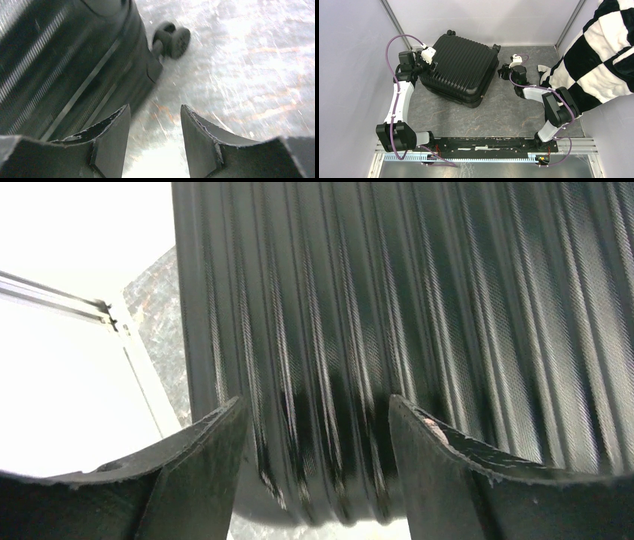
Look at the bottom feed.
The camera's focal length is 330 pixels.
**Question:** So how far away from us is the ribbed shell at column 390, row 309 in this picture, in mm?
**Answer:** 183 mm

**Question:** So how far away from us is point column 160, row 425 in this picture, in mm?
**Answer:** 457 mm

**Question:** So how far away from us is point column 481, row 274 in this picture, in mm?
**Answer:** 168 mm

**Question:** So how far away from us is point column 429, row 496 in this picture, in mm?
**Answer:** 96 mm

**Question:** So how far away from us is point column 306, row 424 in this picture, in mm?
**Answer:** 193 mm

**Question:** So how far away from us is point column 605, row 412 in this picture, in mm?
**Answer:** 147 mm

